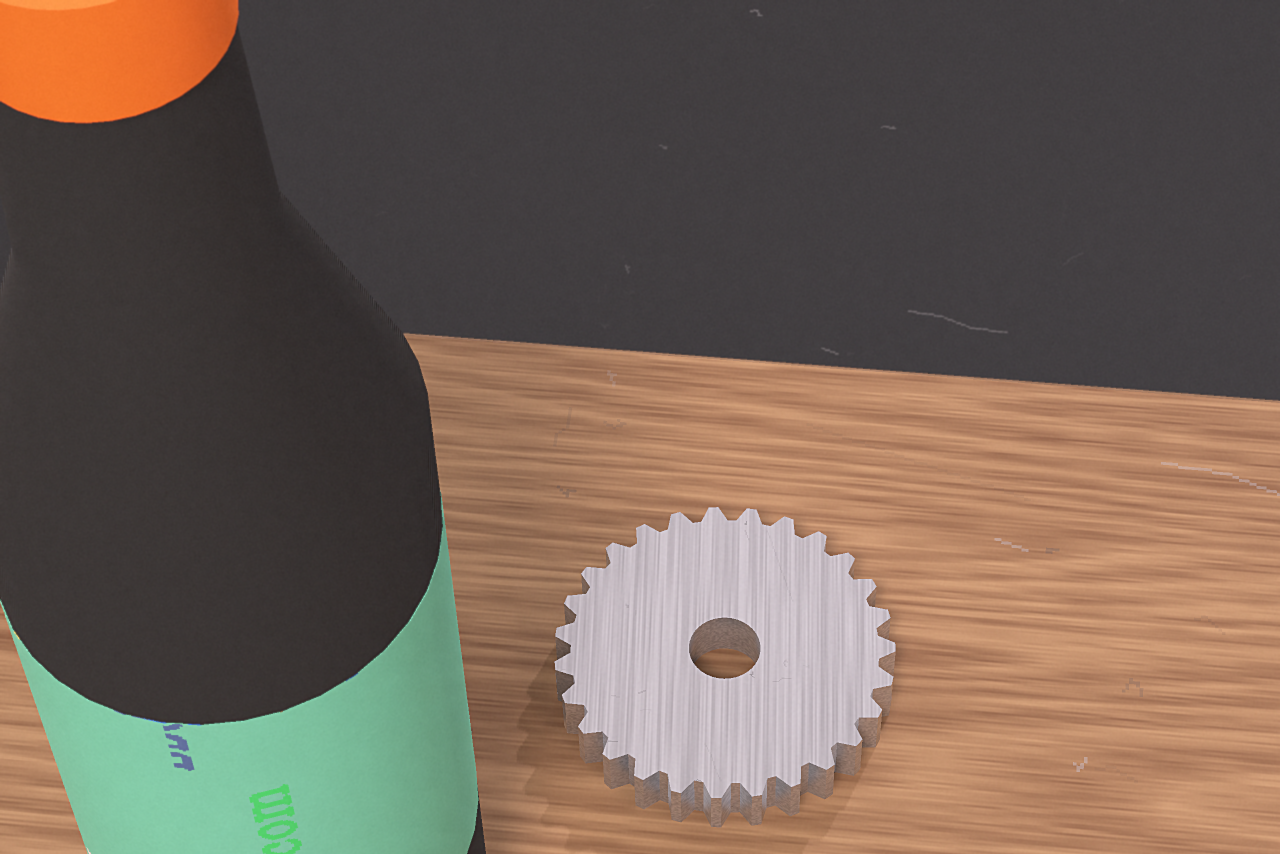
i need the depth for the spot at pixel 513,76 1446 millimeters.
What's the camera depth reading for the gear at pixel 702,717? 516 millimeters.
From this vantage point, how far off is the spot at pixel 338,172? 1414 millimeters.
i need the depth for the spot at pixel 1171,569 544 millimeters.
Find the distance between the spot at pixel 515,709 and the camera. 530 millimeters.
What's the distance to the spot at pixel 424,356 from the camera position? 574 millimeters.
the camera and the spot at pixel 24,699 less than 300 millimeters apart? No.
does the camera sit more than 300 millimeters from the spot at pixel 491,643 Yes.
